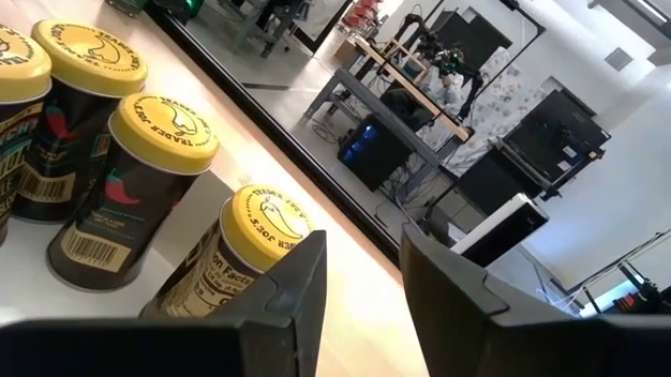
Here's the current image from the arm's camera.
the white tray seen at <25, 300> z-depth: 0.2 m.
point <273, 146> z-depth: 0.5 m.
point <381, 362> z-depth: 0.3 m.
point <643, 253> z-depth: 3.4 m.
